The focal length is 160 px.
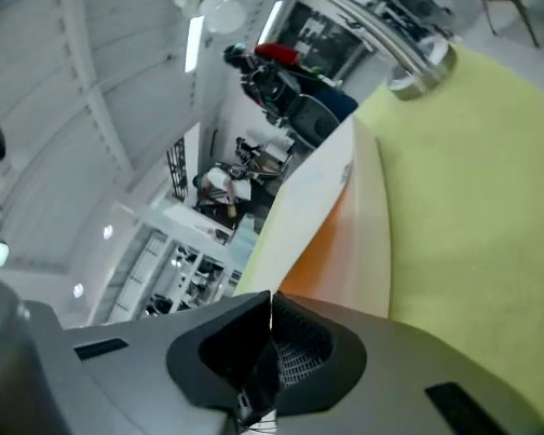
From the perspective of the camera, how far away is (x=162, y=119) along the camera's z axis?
7.465 ft

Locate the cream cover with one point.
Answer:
(307, 212)

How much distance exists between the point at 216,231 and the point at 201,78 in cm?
361.5

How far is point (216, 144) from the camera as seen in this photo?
4.93 metres

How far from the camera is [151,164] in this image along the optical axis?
2387 mm

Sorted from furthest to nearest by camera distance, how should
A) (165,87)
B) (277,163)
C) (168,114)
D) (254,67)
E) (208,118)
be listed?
(277,163)
(208,118)
(168,114)
(165,87)
(254,67)

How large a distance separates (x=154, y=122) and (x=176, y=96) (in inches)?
23.90

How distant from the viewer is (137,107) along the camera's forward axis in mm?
1601

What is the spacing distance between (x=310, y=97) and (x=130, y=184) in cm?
279.2

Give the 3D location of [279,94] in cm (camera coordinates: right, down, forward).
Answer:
(5.1, -92.6, 104.9)

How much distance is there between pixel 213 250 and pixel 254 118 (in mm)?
3498

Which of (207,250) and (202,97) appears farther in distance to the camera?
(202,97)

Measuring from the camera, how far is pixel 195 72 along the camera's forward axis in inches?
85.90

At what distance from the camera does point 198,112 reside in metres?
2.96

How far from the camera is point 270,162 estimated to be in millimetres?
4714

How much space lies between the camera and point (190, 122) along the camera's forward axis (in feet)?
9.31

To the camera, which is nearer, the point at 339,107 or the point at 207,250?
the point at 339,107

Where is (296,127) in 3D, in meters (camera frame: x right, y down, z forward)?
(0.192, -0.711, 1.184)
